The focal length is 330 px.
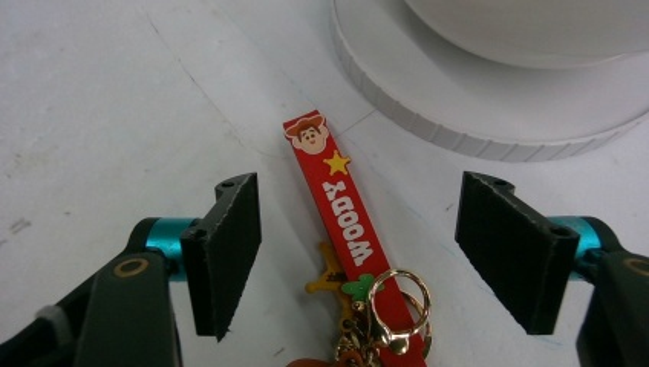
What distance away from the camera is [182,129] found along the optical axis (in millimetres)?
156

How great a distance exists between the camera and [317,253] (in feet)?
0.442

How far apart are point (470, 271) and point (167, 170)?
13.5 cm

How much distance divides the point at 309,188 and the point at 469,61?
9.0cm

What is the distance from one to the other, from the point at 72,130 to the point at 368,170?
0.142 metres

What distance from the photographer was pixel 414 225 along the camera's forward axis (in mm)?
137

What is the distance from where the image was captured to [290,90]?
16.0 cm

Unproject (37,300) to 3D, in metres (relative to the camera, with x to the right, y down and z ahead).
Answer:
(-0.115, 0.047, 0.133)

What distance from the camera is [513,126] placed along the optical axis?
0.442 ft

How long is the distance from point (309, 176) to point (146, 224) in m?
0.063

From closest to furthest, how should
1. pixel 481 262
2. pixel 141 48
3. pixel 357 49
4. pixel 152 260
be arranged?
pixel 152 260
pixel 481 262
pixel 357 49
pixel 141 48

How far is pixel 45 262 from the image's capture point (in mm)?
138

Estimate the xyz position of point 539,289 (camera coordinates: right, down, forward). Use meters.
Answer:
(0.044, 0.022, 0.068)

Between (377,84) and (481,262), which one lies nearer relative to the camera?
(481,262)

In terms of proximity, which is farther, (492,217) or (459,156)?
(459,156)

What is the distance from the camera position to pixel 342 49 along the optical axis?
0.156 meters

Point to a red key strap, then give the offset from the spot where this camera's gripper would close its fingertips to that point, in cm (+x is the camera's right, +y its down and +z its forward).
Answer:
(337, 210), offset (-0.4, 0.4, 1.3)

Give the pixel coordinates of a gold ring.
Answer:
[398, 302]

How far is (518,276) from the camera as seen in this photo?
0.074 m
